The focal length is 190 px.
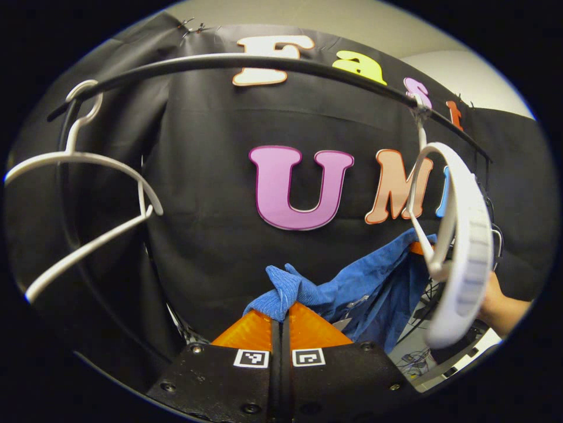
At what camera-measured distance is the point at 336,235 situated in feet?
1.98

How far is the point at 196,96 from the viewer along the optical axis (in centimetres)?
43.9

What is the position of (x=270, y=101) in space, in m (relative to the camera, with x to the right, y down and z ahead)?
(-0.032, -0.381, 0.484)

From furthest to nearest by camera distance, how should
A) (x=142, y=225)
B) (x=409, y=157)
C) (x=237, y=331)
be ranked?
(x=409, y=157) > (x=142, y=225) > (x=237, y=331)

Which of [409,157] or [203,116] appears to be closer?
[203,116]

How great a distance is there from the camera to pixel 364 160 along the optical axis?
1.805 ft

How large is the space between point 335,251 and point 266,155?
42.2cm

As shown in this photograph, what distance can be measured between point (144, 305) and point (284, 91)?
0.91 m

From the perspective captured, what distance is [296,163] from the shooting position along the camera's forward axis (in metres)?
0.54

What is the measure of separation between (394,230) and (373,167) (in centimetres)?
28.9

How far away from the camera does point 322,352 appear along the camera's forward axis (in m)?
0.06

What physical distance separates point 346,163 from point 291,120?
0.734 ft

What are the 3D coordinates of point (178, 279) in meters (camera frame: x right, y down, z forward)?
(-0.363, 0.272, 0.550)

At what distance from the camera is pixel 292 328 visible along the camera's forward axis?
0.296 ft

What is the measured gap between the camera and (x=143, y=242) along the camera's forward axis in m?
0.46

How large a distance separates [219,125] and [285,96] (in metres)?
0.23

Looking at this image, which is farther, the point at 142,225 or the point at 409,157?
the point at 409,157

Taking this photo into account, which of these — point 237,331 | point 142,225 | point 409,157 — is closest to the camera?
point 237,331

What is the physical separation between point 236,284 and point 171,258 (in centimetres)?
24.6

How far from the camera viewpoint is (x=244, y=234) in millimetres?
571

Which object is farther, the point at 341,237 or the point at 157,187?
the point at 341,237

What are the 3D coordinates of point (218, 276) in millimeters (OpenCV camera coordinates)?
(-215, 250, 579)

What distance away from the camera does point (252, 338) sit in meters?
0.08
